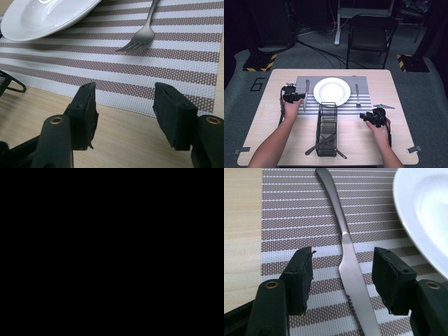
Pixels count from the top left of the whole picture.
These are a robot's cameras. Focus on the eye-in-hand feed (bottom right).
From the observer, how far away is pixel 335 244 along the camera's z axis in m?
0.155

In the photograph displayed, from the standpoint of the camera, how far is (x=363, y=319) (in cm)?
13.0

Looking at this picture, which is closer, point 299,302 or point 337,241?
point 299,302

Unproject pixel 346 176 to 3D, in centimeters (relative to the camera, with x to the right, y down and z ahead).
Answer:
(1.4, -10.2, 20.5)

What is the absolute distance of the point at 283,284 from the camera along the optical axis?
0.070 metres

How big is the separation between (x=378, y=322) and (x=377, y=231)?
95mm

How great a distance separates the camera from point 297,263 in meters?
0.081

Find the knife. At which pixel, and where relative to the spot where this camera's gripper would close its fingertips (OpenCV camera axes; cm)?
(349, 260), offset (0.7, 0.1, 3.6)

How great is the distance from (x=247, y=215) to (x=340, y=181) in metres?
0.122

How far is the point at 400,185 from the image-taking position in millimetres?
164

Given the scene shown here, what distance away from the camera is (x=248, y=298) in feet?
0.387

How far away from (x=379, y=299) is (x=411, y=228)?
7.1 centimetres

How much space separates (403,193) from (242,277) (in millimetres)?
176

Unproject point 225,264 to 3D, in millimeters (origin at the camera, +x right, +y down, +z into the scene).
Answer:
(-95, 11, 125)

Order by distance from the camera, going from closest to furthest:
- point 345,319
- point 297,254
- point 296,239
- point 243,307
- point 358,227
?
point 243,307 < point 297,254 < point 345,319 < point 296,239 < point 358,227

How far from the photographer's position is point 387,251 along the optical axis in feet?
0.305

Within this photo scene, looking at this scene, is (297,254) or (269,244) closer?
(297,254)

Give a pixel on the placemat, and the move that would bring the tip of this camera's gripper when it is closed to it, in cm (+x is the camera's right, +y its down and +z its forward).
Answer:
(288,221), offset (-5.6, -3.9, 4.3)

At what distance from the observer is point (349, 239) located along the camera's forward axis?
6.25 inches
